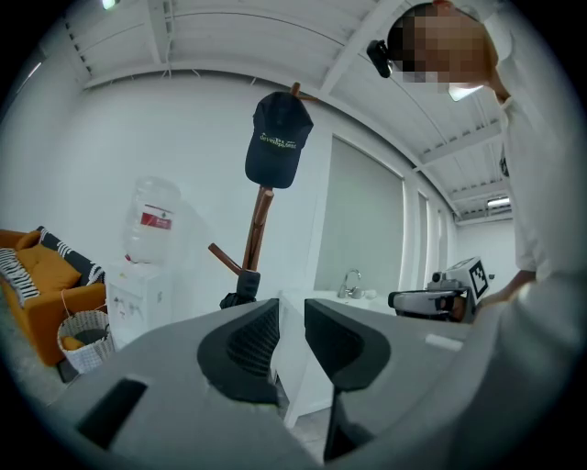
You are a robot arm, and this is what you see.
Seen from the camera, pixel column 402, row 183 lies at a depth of 183 centimeters.
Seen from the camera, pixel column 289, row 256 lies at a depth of 97 centimeters.
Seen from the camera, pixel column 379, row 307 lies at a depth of 86 centimeters.
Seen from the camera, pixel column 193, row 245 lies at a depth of 78 centimeters.
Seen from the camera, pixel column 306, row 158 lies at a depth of 113 centimeters.
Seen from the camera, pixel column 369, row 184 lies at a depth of 148 centimeters.
